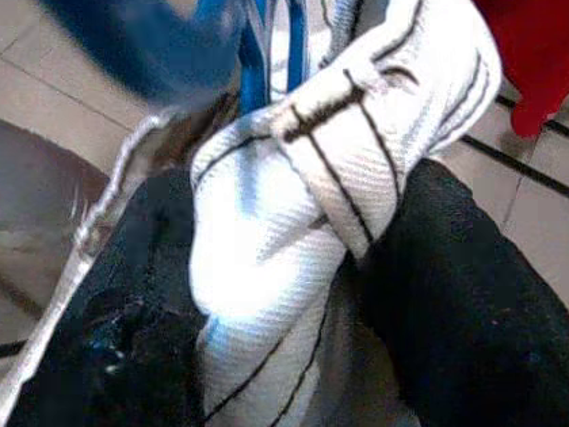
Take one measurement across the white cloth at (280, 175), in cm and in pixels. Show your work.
Actual size ≈ 2.4 cm
Edges: (210, 140), (384, 229)
Size in pixels = √((384 − 210)² + (229 − 140)²) = 195 px
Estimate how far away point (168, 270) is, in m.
0.06
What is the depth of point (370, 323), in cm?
7.1
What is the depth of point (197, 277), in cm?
6.1
